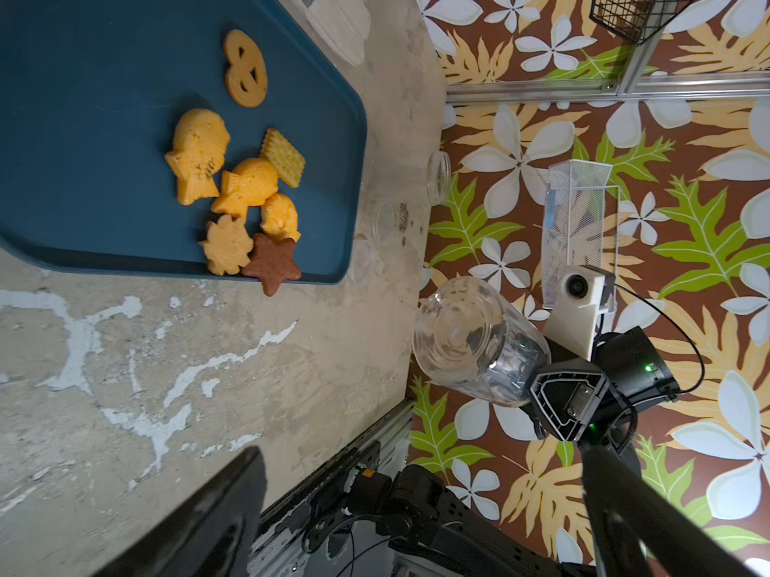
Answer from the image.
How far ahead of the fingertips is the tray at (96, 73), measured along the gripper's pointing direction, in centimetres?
Approx. 14.5 centimetres
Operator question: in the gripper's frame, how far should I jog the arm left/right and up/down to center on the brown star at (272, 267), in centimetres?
Left: 13.5 centimetres, then down: 2.8 centimetres
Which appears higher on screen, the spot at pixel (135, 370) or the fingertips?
The spot at pixel (135, 370)
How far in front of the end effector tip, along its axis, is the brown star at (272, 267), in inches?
Approx. 7.8 inches
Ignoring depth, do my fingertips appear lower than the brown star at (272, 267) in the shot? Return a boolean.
True
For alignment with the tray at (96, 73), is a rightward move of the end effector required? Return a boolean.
False
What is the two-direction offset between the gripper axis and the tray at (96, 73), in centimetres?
Left: 18.1 centimetres, then up: 10.6 centimetres
